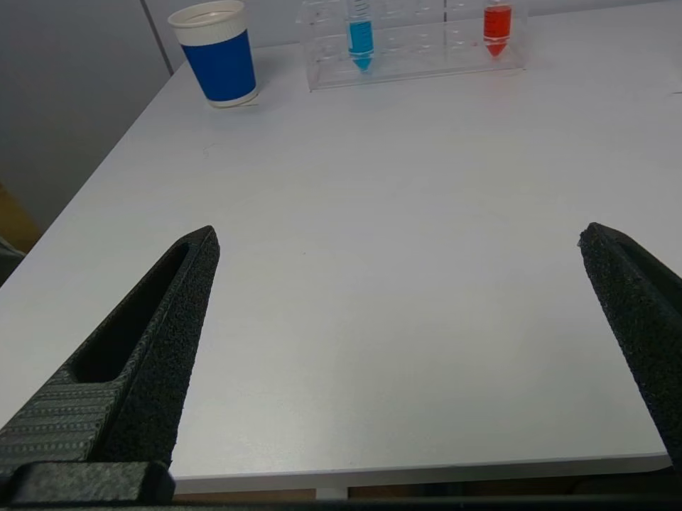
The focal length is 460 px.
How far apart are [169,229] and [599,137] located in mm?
352

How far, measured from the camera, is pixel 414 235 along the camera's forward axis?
31.0cm

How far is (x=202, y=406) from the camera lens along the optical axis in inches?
9.58

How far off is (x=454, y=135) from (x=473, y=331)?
211mm

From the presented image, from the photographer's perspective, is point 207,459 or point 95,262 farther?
point 95,262

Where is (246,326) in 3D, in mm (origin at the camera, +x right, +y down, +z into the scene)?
(-56, 42, 278)

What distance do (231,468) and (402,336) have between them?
0.351ft

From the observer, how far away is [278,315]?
0.915ft

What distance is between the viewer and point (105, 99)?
2.610 ft

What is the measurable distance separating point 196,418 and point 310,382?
0.197 ft

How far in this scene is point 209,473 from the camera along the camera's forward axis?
0.22 metres

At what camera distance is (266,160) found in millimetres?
413

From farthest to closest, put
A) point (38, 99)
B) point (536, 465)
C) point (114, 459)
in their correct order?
point (38, 99) > point (536, 465) > point (114, 459)

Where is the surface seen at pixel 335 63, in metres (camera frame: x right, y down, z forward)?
(-0.005, -0.217, 0.516)

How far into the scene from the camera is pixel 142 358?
81 millimetres

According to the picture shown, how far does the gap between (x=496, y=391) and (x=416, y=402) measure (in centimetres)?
4.0

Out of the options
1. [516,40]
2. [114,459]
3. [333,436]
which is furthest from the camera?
[516,40]

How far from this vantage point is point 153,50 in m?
0.72

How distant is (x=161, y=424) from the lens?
0.09 m

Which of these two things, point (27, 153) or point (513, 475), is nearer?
point (513, 475)

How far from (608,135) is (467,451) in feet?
0.97

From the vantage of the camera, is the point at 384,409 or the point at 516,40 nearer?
the point at 384,409

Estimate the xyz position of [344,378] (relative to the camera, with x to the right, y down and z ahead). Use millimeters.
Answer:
(2, 64, 240)
